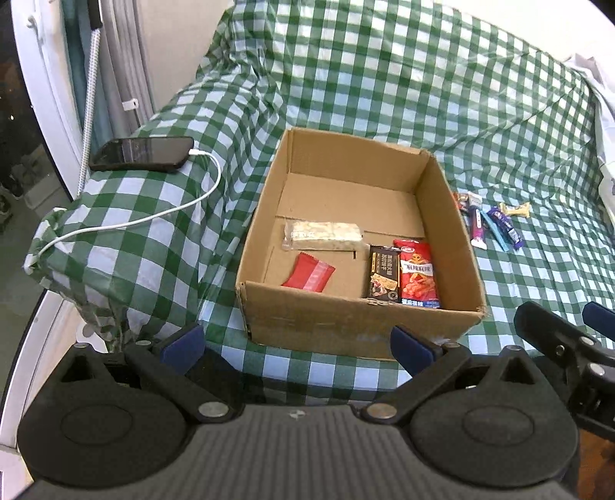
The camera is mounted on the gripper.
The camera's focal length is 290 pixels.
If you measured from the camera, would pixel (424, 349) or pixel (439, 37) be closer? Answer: pixel (424, 349)
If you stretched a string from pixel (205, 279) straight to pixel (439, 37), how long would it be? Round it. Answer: approx. 76cm
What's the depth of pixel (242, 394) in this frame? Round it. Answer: approx. 35cm
